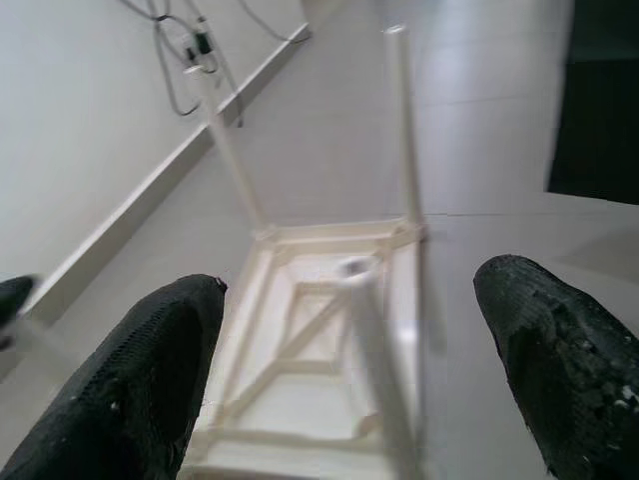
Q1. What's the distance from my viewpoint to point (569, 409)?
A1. 6.5 cm

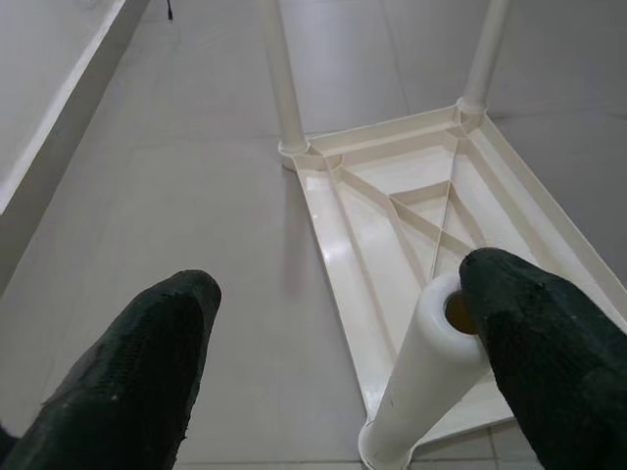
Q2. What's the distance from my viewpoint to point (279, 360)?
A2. 52.7 cm

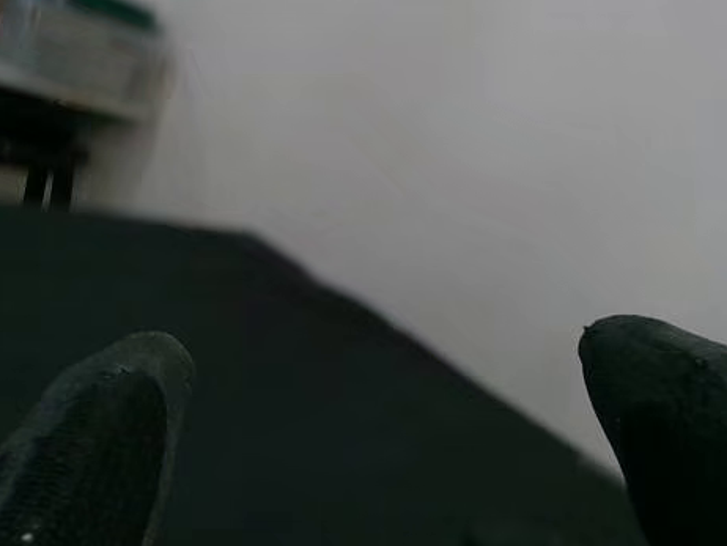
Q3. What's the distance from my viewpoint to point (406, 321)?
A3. 89.3 cm

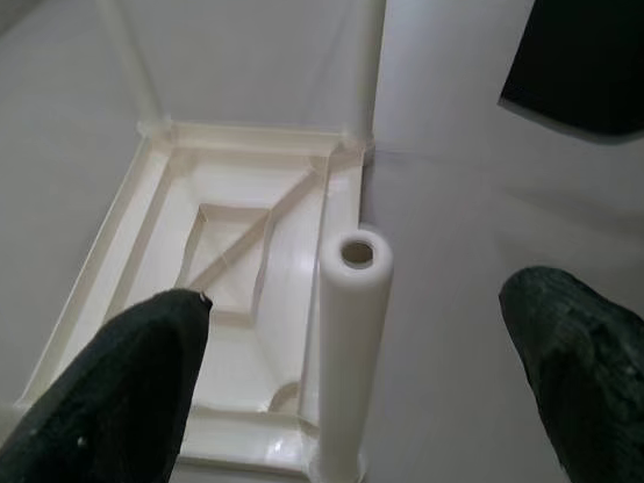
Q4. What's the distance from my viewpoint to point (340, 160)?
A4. 73.6 cm

